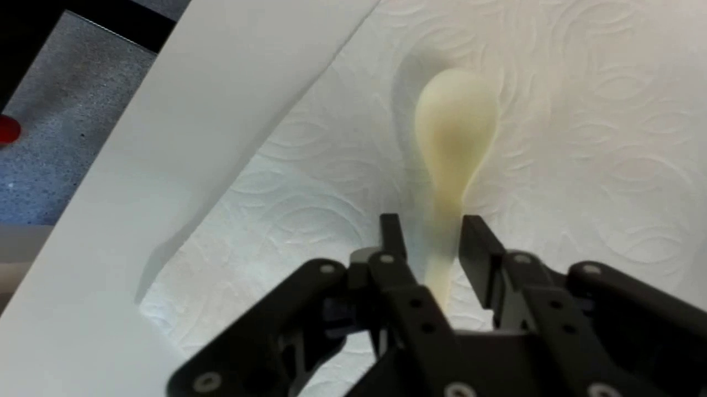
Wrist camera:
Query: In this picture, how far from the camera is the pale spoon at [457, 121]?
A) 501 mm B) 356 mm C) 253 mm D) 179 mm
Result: D
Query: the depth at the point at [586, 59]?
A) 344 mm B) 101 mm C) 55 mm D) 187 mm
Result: D
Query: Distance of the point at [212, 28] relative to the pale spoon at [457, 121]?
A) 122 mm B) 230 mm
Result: A
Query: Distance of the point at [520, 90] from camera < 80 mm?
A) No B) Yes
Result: A
